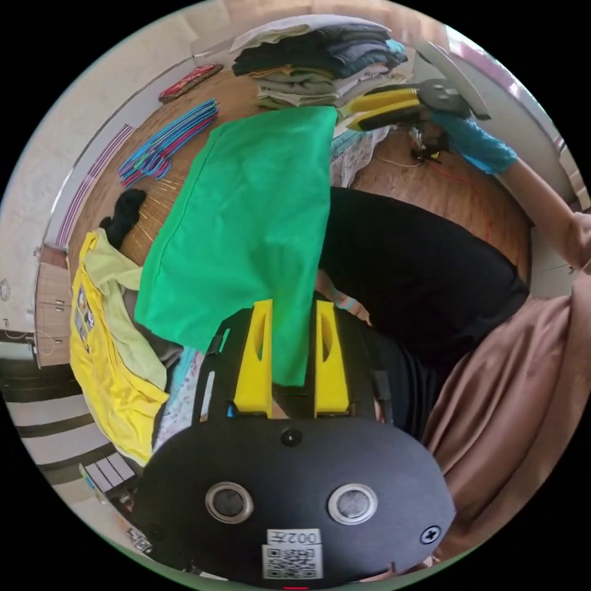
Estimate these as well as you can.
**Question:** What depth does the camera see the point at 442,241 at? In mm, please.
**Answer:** Approx. 169 mm

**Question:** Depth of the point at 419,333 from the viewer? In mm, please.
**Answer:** Approx. 194 mm

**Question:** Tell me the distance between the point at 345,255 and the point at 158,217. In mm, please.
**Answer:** Approx. 471 mm

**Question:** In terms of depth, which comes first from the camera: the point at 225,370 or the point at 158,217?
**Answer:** The point at 225,370

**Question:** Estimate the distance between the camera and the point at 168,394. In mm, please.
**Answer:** Approx. 292 mm

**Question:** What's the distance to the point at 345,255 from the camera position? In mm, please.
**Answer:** Approx. 258 mm

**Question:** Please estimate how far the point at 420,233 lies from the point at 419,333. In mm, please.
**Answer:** Approx. 132 mm

